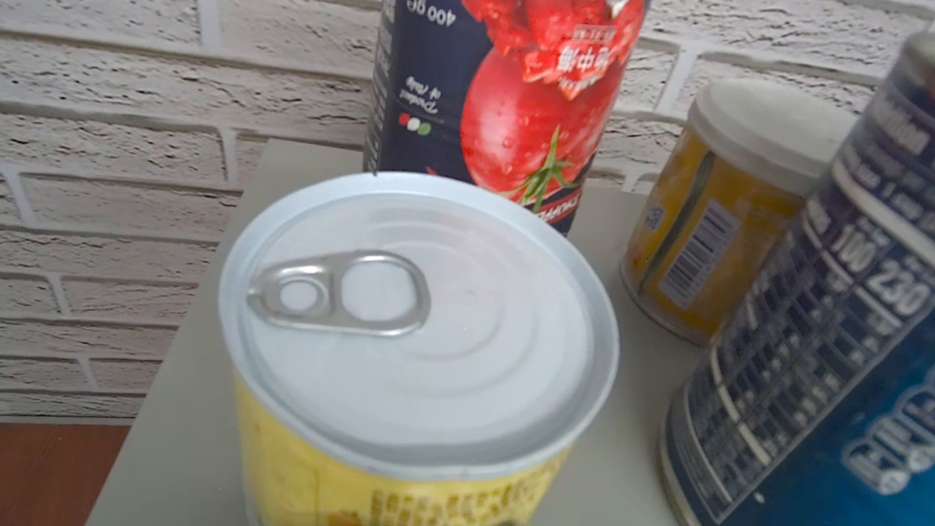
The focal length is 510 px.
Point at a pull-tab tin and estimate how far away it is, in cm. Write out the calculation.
Position in the image: (298, 280)
Edges: (253, 281), (430, 297)
Apparent span = √((430 − 253)² + (297 − 281)²) = 178 px
Actual span ≈ 3.1 cm
Depth = focal length × actual span ÷ apparent span = 510 × 3.1 ÷ 178 = 8.9 cm
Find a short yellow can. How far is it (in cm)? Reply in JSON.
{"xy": [420, 318], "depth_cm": 9.2}
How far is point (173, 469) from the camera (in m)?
0.13
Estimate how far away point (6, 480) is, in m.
0.45
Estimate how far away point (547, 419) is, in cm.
8.2
